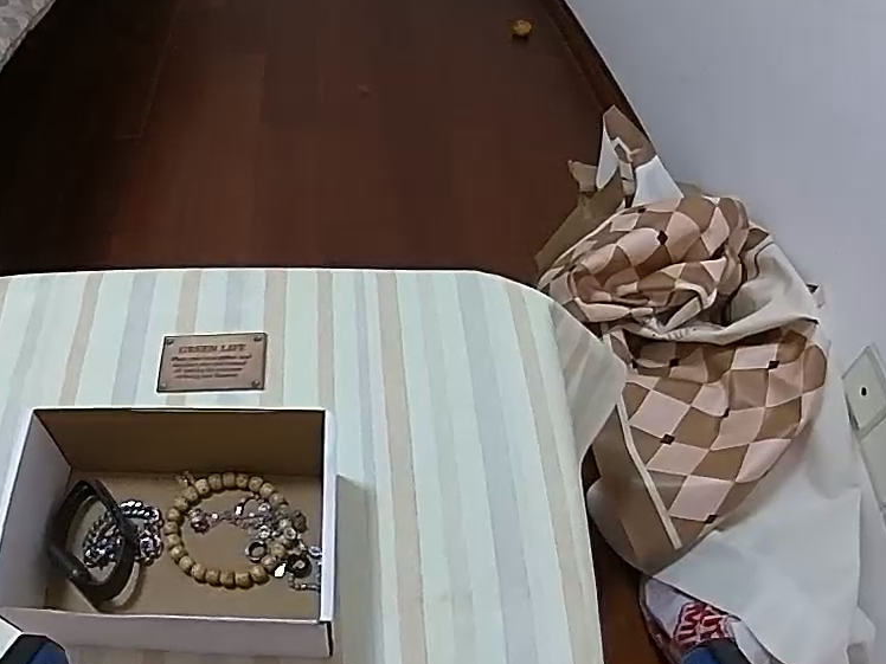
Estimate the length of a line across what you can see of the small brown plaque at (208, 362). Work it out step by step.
Actual size ≈ 7.5 cm
Opposite edges: (160, 364), (266, 361)
Apparent size = √((266 - 160)² + (364 - 361)²) = 106 px
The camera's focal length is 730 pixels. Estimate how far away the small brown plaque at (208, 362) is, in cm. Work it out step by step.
Depth = focal length × actual size / apparent size = 730 × 7.5 / 106 = 51.7 cm
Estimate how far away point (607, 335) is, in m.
0.833
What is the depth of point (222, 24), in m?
1.613
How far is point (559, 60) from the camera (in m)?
1.558
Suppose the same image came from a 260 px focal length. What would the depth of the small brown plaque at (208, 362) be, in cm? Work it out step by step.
Depth = focal length × actual size / apparent size = 260 × 7.5 / 106 = 18.4 cm
